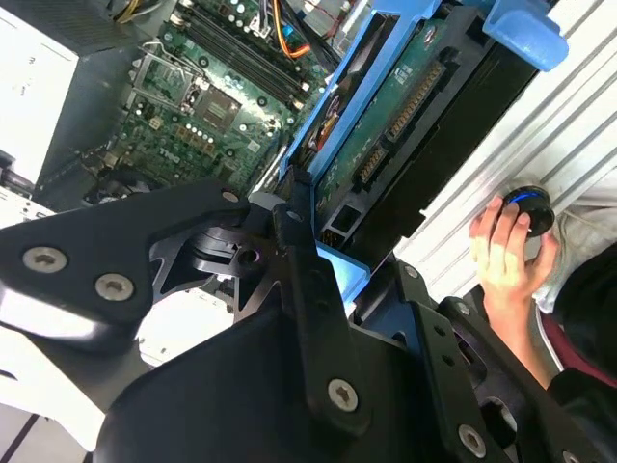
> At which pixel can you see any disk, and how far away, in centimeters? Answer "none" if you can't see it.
<405, 107>, 11.1 centimeters
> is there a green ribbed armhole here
nope
